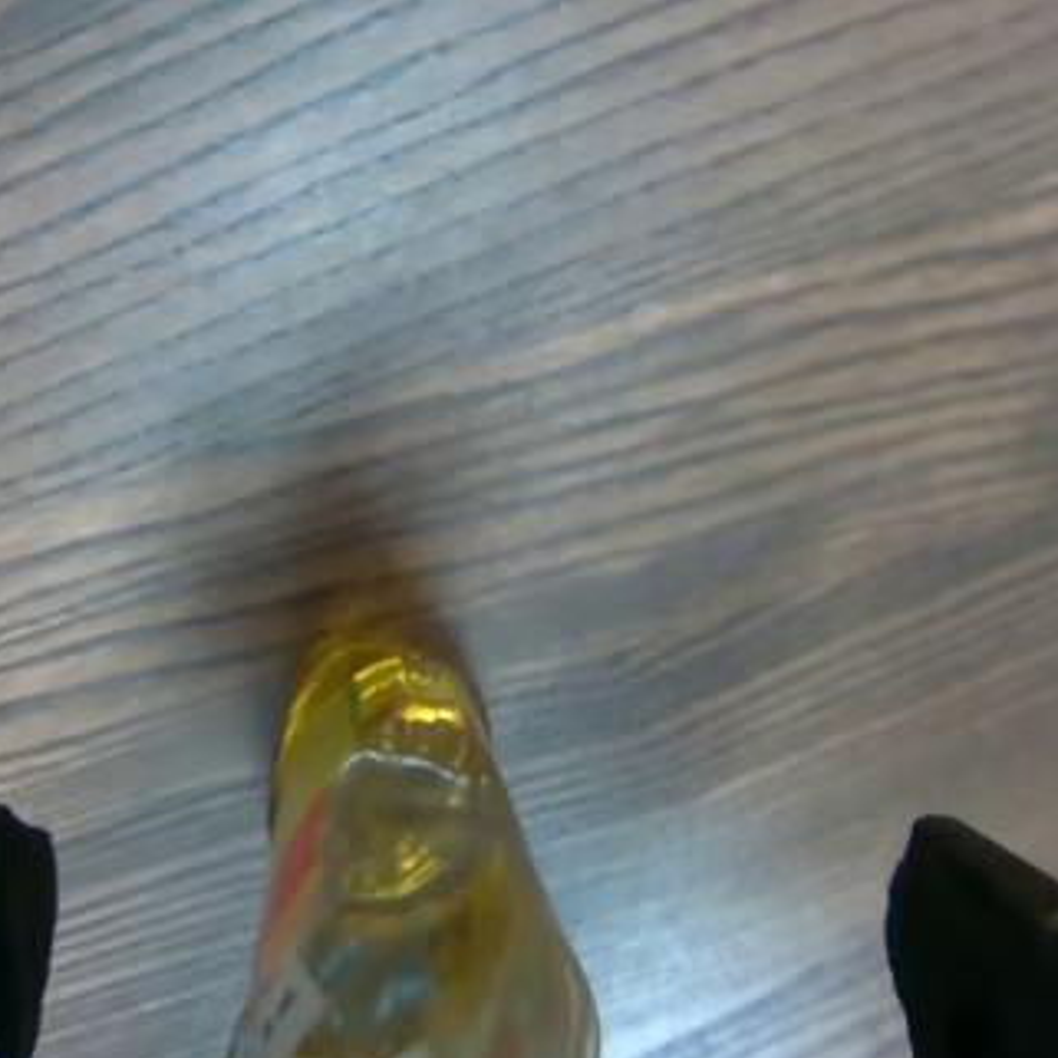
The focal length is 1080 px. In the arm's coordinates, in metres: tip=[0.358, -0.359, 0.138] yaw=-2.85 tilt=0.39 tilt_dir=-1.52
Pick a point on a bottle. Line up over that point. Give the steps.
Bottle: at (423, 980)
Spot straight below the gripper: (389, 583)
Offset right in the image ≈ 0.001 m
Offset up in the image ≈ -0.032 m
Image right, in the arm's axes = (cos(yaw), sin(yaw)) = (cos(-2.85), sin(-2.85)) = (-0.958, -0.287)
Image up, in the arm's axes = (-sin(yaw), cos(yaw)) = (0.287, -0.958)
Move = offset right × image right + offset up × image up = 0.001 × (-0.958, -0.287) + (-0.032) × (0.287, -0.958) = (-0.010, 0.030) m
Goal = tip + move = (0.358, -0.359) + (-0.010, 0.030) = (0.348, -0.329) m
Length of the move = √((-0.010)² + 0.030²) = 0.032 m
Already lined up (within 0.02 m)? 0.032 ≥ 0.02, so no
